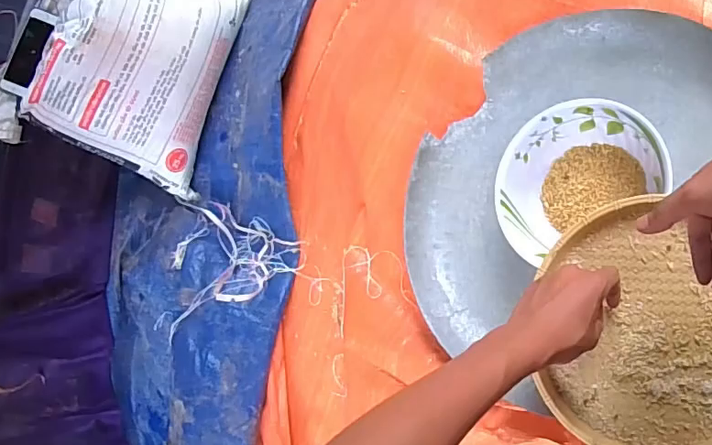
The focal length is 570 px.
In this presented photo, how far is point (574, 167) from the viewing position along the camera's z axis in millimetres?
630

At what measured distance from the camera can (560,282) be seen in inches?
17.90

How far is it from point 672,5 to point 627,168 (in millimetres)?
237

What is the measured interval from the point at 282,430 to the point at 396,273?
1.107ft

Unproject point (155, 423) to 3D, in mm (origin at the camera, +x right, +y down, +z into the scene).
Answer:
(-440, 373, 1059)

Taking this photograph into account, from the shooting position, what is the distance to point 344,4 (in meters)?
0.953

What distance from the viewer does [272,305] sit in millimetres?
926

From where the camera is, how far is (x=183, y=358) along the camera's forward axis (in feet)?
3.028

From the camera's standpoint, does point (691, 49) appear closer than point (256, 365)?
Yes

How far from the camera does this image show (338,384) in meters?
0.870

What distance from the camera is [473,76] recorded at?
2.434 ft

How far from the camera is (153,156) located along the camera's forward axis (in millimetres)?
1040

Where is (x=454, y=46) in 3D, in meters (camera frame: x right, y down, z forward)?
(0.124, -0.249, 0.768)

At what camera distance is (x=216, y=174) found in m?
1.114

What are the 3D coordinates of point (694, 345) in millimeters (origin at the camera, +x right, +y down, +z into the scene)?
(324, 118, 464)

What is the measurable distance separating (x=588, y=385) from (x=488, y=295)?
187 millimetres

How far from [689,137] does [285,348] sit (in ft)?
2.287

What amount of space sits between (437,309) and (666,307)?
290 mm

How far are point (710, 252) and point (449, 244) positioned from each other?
378 mm
